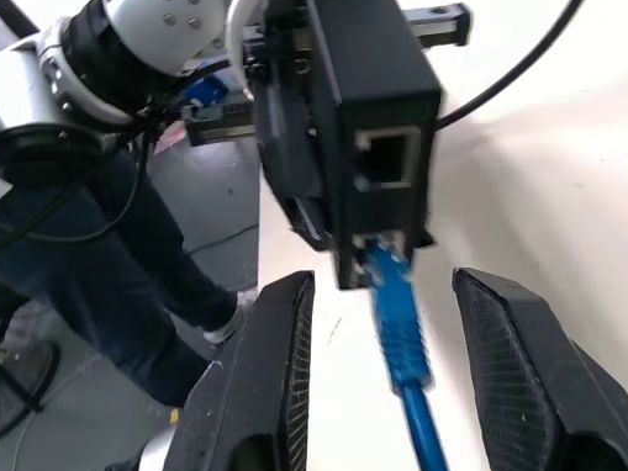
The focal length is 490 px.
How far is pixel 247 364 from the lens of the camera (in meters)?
0.067

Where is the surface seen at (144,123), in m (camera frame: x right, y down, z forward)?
(-0.099, -0.066, 0.290)

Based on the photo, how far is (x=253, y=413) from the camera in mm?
59

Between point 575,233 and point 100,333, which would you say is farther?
point 100,333

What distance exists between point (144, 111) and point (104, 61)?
0.123 ft

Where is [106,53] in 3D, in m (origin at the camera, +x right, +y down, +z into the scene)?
(-0.103, -0.091, 0.246)

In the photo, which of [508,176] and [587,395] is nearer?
[587,395]

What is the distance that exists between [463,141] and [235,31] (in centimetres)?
15.0

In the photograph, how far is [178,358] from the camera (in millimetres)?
999

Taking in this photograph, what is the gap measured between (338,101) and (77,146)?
0.240 m

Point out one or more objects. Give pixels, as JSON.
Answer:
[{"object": "blue Ethernet cable", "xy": [402, 329]}]

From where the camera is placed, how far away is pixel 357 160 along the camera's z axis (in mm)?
94

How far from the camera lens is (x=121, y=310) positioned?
86.7 centimetres

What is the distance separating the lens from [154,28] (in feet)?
0.768

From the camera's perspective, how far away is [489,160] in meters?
0.243

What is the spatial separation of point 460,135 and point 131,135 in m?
0.192

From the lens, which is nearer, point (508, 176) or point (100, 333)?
point (508, 176)

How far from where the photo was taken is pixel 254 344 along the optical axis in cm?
7.0
